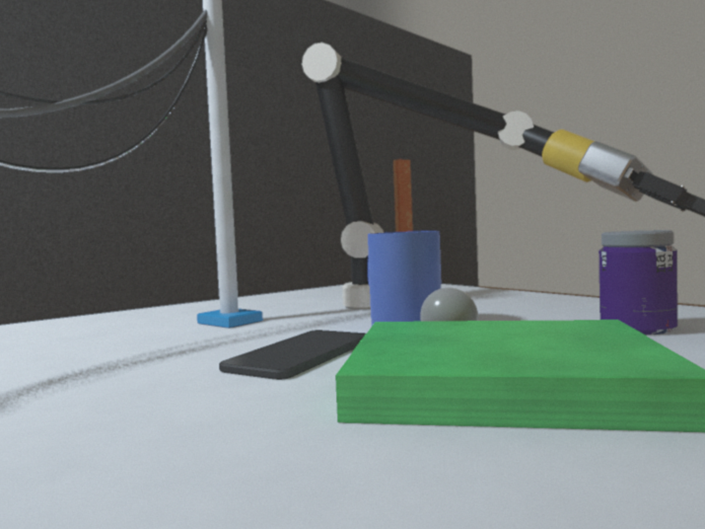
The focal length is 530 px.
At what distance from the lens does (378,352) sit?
1.236 feet

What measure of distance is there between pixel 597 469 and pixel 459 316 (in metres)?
0.249

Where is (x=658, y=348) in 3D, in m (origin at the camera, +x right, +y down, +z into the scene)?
(0.204, 0.056, 0.355)

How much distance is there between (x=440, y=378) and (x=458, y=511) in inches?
3.91

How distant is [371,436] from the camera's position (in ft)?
1.005

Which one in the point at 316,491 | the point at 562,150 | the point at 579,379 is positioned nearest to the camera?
the point at 316,491

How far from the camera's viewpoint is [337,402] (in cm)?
32.8

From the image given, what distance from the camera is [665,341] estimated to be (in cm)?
50.3

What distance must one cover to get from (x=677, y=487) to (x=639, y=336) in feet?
0.587

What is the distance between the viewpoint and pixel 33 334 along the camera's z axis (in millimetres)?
688

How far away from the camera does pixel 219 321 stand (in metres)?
0.677

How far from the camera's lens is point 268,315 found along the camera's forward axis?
0.760m

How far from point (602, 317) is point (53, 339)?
638 mm

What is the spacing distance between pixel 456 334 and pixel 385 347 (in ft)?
0.233

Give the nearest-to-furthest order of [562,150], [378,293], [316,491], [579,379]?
[316,491] < [579,379] < [378,293] < [562,150]

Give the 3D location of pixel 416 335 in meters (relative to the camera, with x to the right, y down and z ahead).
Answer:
(0.052, 0.057, 0.432)

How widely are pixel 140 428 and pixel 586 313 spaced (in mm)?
546

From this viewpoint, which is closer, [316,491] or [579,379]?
[316,491]

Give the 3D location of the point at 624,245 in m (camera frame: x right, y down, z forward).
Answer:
(0.275, -0.019, 0.536)

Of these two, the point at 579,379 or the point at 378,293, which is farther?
the point at 378,293

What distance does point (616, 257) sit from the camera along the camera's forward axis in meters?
0.540

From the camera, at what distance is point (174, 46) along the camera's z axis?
2.084ft
